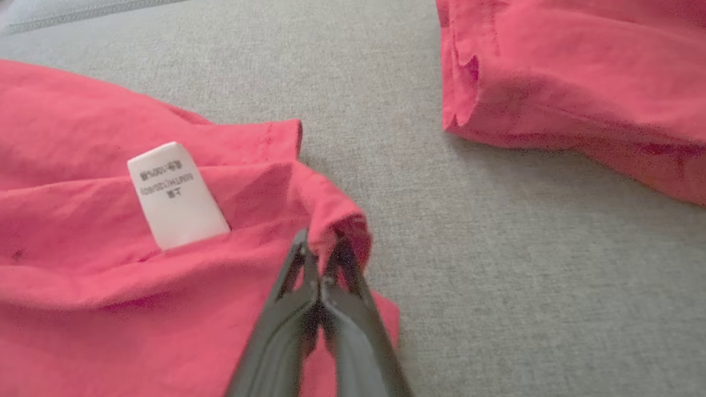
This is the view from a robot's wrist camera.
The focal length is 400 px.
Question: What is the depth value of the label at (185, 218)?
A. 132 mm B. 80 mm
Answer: A.

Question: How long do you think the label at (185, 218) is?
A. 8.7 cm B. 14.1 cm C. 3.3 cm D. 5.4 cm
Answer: C.

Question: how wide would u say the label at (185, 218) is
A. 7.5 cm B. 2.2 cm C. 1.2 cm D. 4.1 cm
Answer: B.

